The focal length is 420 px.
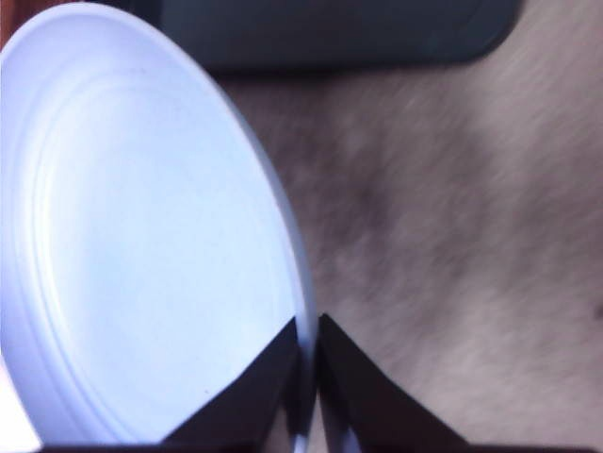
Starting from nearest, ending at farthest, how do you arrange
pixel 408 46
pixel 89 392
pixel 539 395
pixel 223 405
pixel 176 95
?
pixel 223 405, pixel 176 95, pixel 539 395, pixel 408 46, pixel 89 392

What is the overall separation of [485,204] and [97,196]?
159 mm

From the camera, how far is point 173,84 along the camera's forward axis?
13.1 cm

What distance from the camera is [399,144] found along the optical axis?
18.3 centimetres

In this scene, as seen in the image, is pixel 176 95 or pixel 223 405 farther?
pixel 176 95

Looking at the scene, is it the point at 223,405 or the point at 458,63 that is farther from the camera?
the point at 458,63

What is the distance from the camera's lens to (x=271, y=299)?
13.0cm

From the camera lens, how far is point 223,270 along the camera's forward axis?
14.3cm

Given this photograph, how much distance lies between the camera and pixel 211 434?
0.220 feet

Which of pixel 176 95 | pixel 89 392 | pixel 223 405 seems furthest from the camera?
pixel 89 392

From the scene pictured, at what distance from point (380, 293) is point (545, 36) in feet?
0.384

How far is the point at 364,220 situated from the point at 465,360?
2.76 inches

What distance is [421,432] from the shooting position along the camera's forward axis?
0.223 ft

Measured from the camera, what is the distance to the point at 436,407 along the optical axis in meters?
0.172

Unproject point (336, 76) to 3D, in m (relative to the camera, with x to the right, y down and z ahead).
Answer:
(0.013, -0.069, 0.199)

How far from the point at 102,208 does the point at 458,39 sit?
0.161 m

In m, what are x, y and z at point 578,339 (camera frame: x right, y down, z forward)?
(0.094, 0.040, 0.149)

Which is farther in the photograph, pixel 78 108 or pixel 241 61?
pixel 241 61

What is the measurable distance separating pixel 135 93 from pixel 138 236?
0.184 feet

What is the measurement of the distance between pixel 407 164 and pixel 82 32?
0.419 ft

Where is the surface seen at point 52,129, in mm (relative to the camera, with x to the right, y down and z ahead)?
(-109, -40, 181)

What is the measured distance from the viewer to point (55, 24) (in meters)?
0.137

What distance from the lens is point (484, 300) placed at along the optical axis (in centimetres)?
16.5
